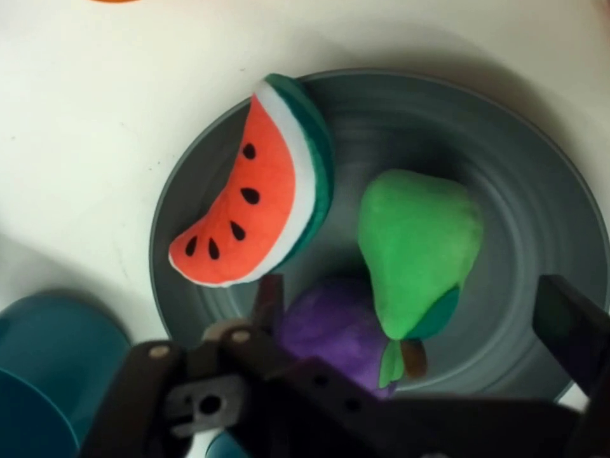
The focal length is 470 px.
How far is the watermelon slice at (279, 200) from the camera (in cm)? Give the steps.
True size ≈ 4.9 cm
Edge pixels: (230, 173), (321, 223)
Apparent size = √((321 - 230)² + (223 - 173)²) = 104 px
Depth = focal length × true size / apparent size = 470 × 4.9 / 104 = 22.1 cm
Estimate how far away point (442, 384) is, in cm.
30.3
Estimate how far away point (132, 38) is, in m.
0.247
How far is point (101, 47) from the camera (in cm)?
25.2
